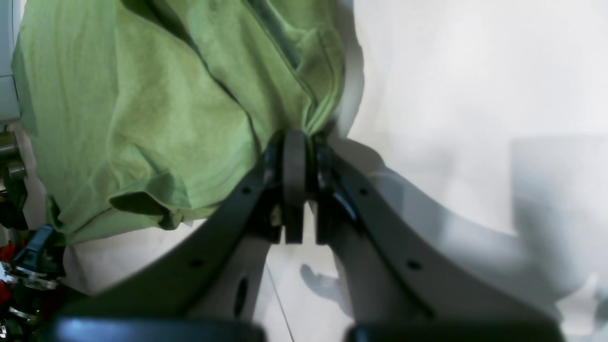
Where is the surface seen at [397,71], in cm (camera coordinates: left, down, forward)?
(-3.5, -3.8, 9.8)

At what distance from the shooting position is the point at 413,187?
0.11m

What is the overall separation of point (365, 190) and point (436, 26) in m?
0.06

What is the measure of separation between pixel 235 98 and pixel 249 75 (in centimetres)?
2.0

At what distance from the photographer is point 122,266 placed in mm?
288

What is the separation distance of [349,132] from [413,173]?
0.03 metres

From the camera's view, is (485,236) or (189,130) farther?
(189,130)

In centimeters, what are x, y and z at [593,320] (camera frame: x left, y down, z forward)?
(-9.5, 4.9, 8.3)

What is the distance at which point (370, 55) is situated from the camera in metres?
0.10

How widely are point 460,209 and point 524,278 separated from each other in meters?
0.03

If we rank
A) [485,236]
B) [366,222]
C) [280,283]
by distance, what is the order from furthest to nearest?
[280,283] > [485,236] > [366,222]

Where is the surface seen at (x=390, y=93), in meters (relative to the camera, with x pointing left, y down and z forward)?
(-0.033, -0.030, 0.102)

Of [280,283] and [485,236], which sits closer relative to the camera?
[485,236]

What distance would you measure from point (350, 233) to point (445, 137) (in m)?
0.05

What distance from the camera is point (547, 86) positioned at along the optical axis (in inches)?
3.02

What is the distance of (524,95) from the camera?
0.262 feet

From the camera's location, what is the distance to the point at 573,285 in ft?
0.28

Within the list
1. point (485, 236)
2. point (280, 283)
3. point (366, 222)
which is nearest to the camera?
point (366, 222)

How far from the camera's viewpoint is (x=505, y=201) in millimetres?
89

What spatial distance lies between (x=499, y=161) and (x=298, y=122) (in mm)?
77

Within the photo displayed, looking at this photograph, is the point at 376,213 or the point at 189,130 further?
the point at 189,130

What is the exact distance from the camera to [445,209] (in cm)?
10.1

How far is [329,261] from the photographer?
0.13 m
